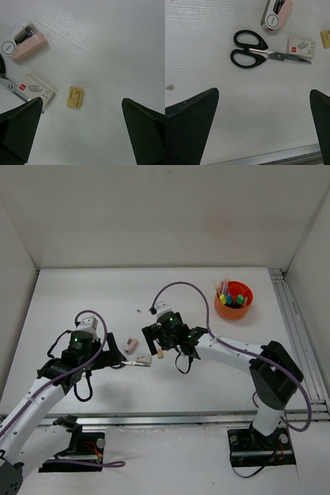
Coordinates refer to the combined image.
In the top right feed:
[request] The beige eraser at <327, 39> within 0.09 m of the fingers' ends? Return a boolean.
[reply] false
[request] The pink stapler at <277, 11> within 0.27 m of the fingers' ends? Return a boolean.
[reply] true
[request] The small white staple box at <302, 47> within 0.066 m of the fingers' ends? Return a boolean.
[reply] false
